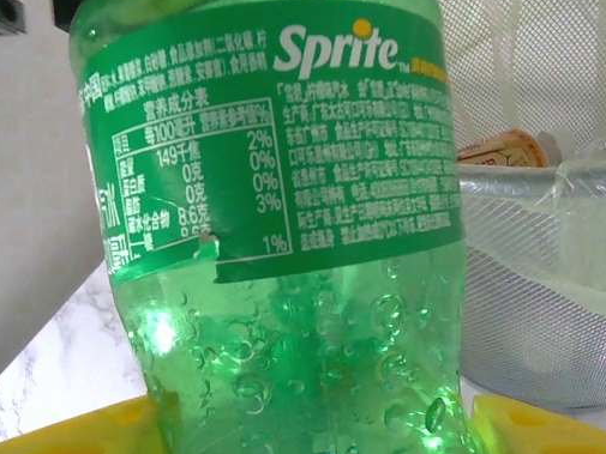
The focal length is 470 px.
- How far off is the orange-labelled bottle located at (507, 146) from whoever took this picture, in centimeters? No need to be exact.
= 37
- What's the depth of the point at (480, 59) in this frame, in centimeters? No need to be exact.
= 36
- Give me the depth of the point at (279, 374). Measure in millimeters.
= 67
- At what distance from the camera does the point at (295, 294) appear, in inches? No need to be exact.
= 3
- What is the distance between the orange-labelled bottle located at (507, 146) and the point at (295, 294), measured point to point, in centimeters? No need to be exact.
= 35
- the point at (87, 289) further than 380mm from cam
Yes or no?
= Yes
